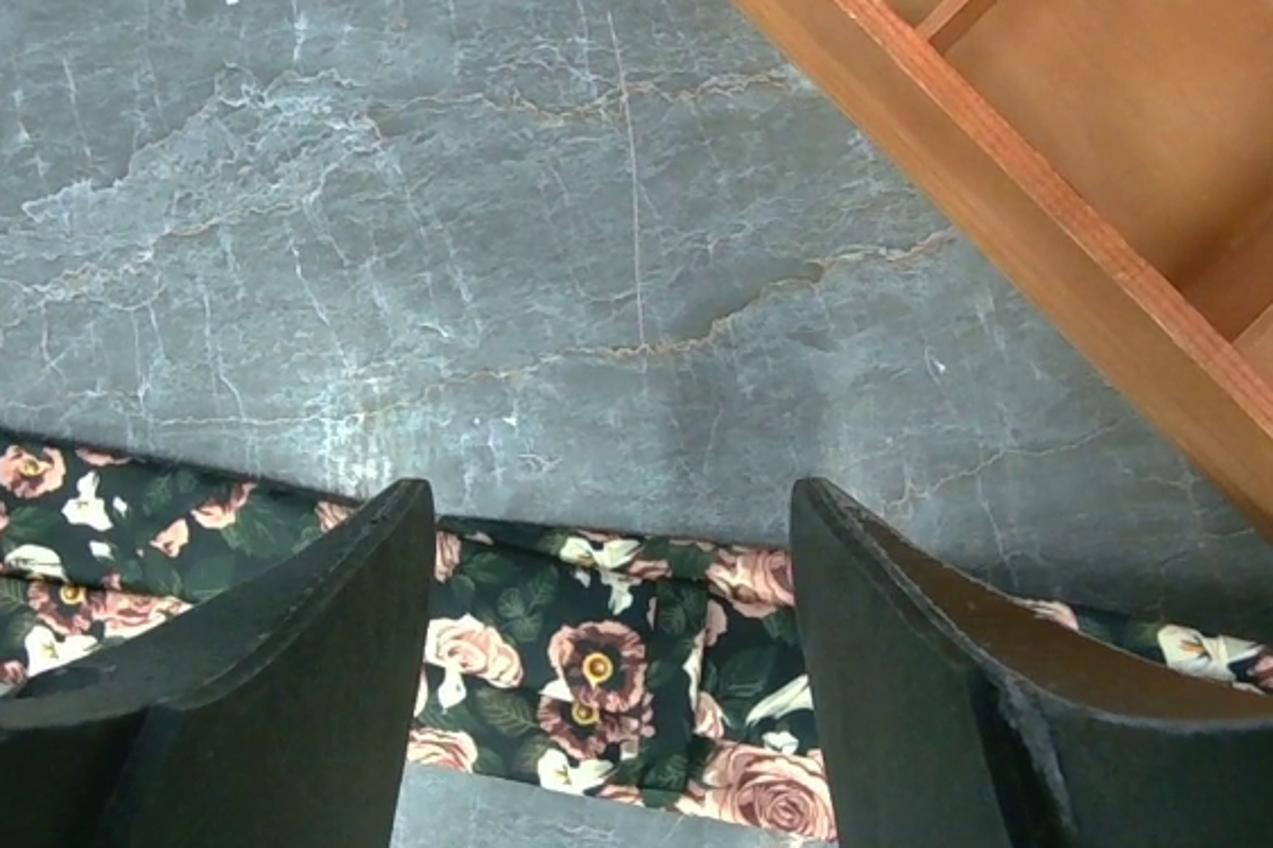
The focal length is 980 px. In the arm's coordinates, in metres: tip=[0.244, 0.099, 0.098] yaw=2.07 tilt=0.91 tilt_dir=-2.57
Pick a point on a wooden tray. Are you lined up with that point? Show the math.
Wooden tray: pixel (1201, 55)
Going straight down, the gripper lands at: (649, 462)
Gap right in the picture ≈ 0.129 m
Gap up in the picture ≈ 0.095 m
Picture right, in the arm's axes = (cos(yaw), sin(yaw)) = (cos(2.07), sin(2.07)) = (-0.479, 0.878)
Picture up, in the arm's axes = (-sin(yaw), cos(yaw)) = (-0.878, -0.479)
Move = gap right × picture right + gap up × picture up = 0.129 × (-0.479, 0.878) + 0.095 × (-0.878, -0.479) = (-0.145, 0.068) m
Goal = tip + move = (0.244, 0.099) + (-0.145, 0.068) = (0.099, 0.167) m
Length of the move = √((-0.145)² + 0.068²) = 0.160 m
Lined up (within 0.02 m)? 0.160 ≥ 0.02, so no
